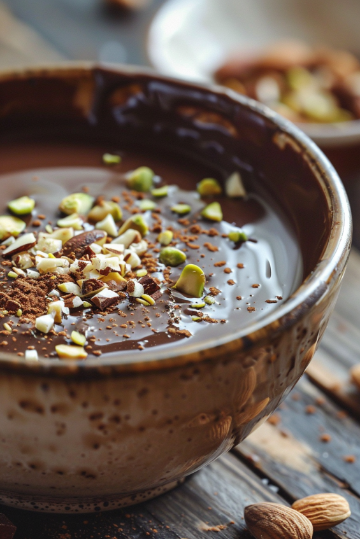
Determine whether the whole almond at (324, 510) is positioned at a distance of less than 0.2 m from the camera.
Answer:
no
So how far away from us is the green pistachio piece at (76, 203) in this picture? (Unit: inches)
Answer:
I'd estimate 14.1 in.
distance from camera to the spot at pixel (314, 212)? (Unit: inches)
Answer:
I'd say 13.4 in.
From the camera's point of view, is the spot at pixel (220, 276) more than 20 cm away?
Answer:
yes
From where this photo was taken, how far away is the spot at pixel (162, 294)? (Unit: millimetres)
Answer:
Approximately 319 mm.
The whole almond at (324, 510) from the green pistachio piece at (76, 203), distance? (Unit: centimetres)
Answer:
~14.2 cm
